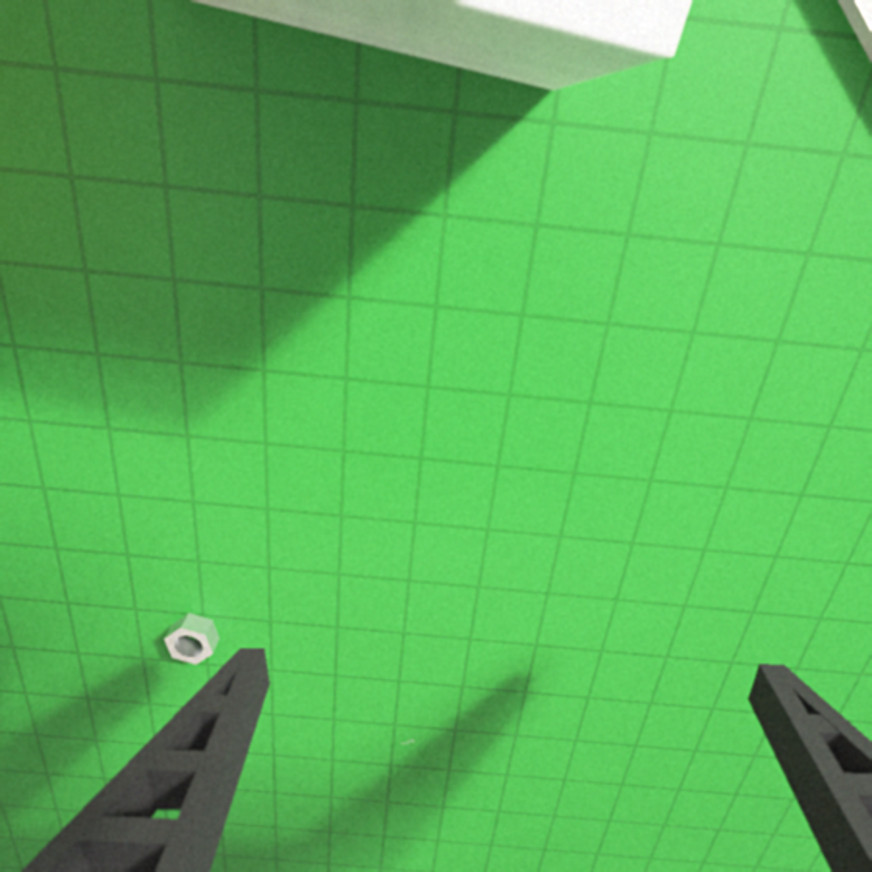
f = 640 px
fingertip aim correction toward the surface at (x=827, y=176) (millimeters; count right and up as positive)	50, 74
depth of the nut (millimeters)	148
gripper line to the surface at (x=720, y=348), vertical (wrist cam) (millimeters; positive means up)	45
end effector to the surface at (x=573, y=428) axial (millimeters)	34
